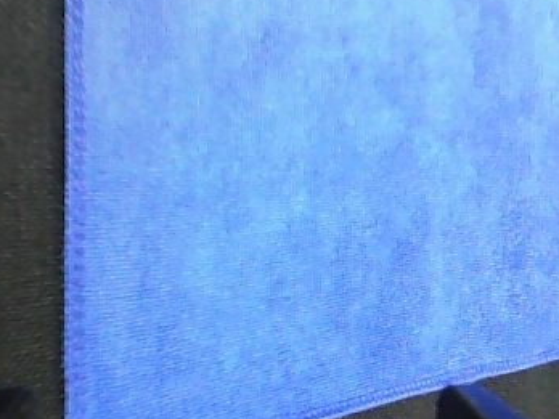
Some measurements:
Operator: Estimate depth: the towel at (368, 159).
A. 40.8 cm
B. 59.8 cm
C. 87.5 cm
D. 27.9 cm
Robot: D. 27.9 cm
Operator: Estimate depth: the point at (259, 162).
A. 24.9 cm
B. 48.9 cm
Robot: A. 24.9 cm
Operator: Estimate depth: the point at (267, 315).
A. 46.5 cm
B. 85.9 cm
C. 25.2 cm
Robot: C. 25.2 cm
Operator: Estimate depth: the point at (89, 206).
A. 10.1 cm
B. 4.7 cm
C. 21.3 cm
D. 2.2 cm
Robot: C. 21.3 cm
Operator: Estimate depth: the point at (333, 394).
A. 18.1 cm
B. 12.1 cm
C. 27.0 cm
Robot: C. 27.0 cm
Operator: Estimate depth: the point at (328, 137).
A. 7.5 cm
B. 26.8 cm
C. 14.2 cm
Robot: B. 26.8 cm
